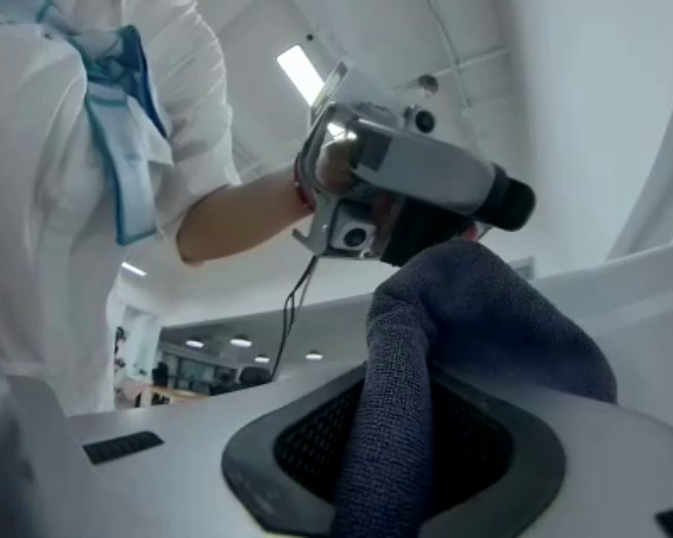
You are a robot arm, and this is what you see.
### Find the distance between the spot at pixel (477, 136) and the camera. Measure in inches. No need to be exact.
82

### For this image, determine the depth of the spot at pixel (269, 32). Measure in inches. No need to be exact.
66

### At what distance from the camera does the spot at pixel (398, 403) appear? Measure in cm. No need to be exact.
7

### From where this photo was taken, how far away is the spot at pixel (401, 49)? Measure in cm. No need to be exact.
158

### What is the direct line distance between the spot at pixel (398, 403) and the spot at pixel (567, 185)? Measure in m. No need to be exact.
2.00

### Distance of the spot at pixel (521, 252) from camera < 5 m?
Yes.

